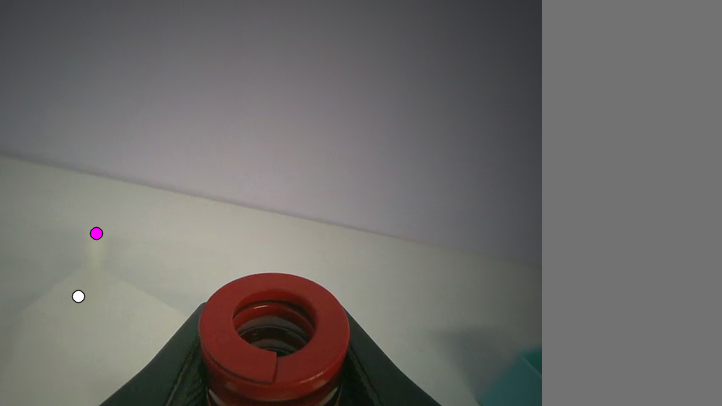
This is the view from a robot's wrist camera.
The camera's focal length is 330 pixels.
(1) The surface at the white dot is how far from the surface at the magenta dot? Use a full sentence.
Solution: Between the surface at the magenta dot and the surface at the white dot, the distance is 8.4 centimeters.
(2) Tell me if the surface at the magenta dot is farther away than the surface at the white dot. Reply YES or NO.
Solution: YES
